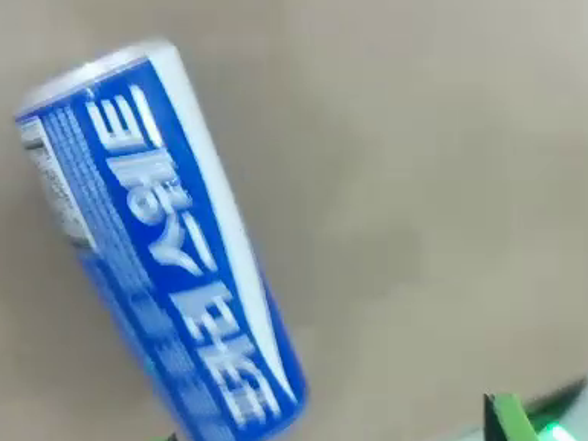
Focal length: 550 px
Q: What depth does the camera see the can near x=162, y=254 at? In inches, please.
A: approx. 5.9 inches
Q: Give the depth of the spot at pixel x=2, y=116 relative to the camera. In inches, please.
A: approx. 6.8 inches
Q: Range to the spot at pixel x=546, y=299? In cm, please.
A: approx. 27.5 centimetres
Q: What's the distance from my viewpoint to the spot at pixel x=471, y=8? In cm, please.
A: approx. 21.7 centimetres
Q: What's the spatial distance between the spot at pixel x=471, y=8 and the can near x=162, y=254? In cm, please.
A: approx. 16.4 centimetres
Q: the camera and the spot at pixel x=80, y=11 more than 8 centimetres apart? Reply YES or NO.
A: YES
